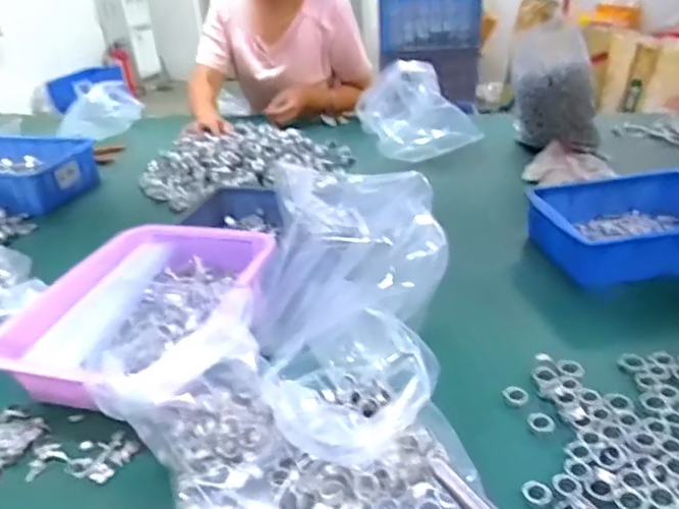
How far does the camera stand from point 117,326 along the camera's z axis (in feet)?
2.104

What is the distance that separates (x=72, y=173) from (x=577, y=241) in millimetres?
888

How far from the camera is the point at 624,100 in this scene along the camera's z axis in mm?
2077

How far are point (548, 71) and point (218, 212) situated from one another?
24.49 inches

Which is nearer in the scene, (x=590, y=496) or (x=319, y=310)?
(x=590, y=496)

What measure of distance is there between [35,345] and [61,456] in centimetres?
12.6

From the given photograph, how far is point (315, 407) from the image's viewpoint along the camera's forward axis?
48.9 cm

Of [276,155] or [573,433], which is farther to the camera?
[276,155]

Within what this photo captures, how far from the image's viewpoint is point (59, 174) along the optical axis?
1.049m

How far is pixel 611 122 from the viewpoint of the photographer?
1.157 metres

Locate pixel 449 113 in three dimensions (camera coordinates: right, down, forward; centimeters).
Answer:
(20.7, -26.7, 109.0)

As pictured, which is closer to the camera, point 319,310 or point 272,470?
point 272,470

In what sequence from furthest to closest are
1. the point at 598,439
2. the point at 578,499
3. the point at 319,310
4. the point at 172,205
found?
the point at 172,205, the point at 319,310, the point at 598,439, the point at 578,499

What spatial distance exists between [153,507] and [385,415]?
209 mm

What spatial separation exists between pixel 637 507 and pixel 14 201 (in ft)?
3.304

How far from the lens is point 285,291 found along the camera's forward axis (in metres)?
0.617

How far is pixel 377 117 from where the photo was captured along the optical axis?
45.34 inches

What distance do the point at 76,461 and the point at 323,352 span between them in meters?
0.254

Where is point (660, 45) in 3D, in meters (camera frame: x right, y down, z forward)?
(1.062, -0.694, 1.931)

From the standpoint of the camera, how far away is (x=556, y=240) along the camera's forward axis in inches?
29.60

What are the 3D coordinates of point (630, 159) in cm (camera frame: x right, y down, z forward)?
(57.6, -18.9, 115.3)

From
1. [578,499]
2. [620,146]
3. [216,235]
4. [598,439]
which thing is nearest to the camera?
[578,499]

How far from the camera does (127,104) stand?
1.383 m
